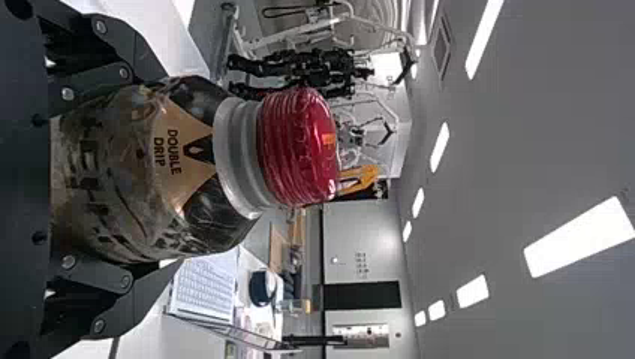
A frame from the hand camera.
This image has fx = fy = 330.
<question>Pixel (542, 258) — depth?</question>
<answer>2.67m</answer>
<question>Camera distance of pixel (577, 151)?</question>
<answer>2.37m</answer>
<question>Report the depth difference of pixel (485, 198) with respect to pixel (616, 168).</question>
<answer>1.77m</answer>
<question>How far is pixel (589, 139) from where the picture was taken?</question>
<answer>2.26m</answer>
